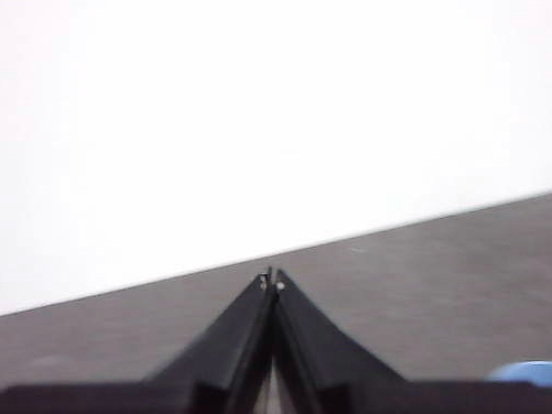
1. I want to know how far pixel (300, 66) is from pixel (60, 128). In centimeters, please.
~35.2 cm
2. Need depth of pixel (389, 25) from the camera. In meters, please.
~0.738 m
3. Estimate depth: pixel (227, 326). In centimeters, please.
~9.9 cm
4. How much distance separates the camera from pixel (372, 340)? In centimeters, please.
~59.1 cm
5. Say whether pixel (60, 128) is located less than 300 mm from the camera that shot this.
no
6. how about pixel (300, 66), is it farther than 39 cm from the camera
yes
